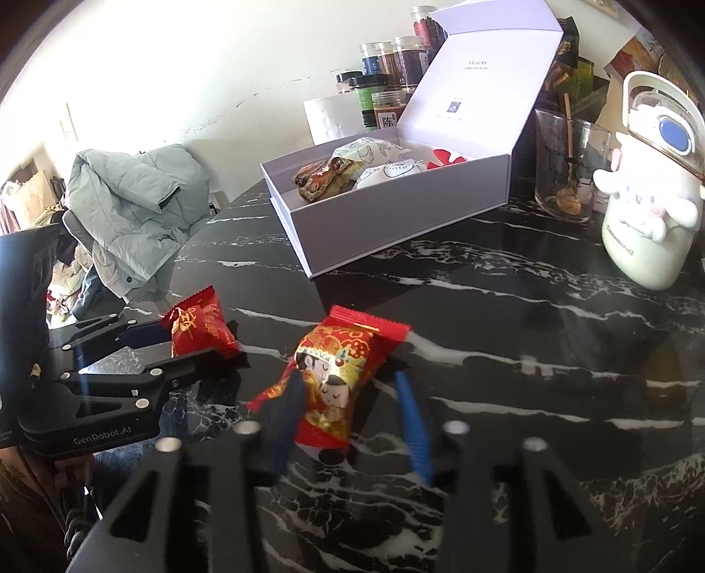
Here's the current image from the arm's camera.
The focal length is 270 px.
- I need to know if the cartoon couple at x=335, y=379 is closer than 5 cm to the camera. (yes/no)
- no
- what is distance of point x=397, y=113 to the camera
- about 36.3 cm
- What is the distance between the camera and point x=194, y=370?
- about 13.6 cm
